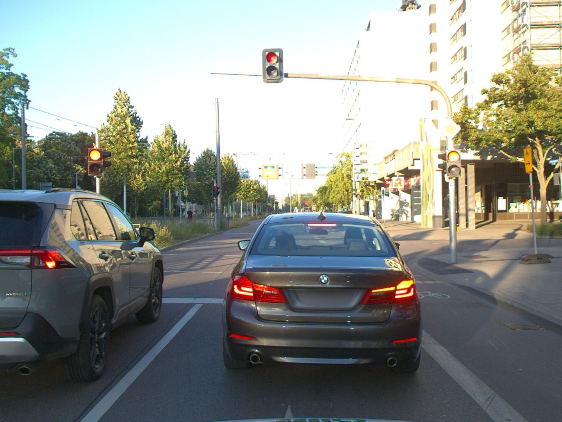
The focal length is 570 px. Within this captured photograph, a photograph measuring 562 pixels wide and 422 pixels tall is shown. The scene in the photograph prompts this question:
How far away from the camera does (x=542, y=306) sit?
8368 millimetres

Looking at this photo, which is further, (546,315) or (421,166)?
(421,166)

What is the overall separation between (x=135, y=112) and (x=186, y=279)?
1552 cm

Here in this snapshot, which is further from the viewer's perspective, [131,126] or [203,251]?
[131,126]

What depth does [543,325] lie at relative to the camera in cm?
770

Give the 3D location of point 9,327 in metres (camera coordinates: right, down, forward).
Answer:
(-1.98, 0.81, 4.18)

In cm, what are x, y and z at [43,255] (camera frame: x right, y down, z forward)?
(-179, 32, 432)

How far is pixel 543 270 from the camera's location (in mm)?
13077

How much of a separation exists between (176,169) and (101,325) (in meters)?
29.8

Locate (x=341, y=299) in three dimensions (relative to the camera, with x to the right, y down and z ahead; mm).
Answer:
(487, 673, 4547)

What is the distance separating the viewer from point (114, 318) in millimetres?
5453

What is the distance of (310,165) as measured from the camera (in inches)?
2954

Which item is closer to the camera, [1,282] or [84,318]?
[1,282]

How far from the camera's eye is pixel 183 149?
114 feet

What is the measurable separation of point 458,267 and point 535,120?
742 inches

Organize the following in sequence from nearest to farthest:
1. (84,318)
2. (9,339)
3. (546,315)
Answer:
(9,339), (84,318), (546,315)

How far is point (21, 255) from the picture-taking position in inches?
170

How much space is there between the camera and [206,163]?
5175 cm

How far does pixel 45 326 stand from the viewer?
169 inches

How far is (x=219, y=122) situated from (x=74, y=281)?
4119 cm

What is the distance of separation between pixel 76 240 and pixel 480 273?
10.8 m

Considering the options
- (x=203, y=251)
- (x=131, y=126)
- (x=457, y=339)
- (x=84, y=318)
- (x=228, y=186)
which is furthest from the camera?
(x=228, y=186)

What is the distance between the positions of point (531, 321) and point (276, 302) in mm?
5091
